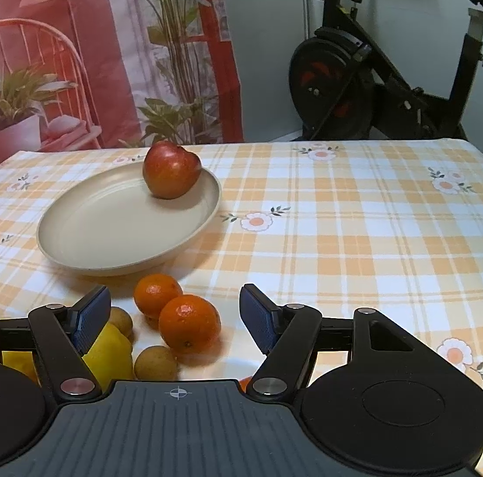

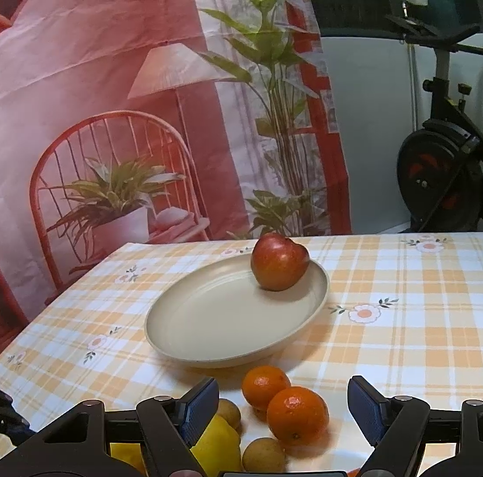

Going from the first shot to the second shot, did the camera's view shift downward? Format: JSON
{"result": "no"}
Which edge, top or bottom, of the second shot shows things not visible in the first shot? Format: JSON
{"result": "top"}
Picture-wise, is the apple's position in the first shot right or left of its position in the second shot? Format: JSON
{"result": "left"}
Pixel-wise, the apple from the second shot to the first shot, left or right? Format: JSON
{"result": "left"}
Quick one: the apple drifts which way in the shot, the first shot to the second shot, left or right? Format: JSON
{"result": "right"}
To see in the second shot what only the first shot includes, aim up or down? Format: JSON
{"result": "down"}
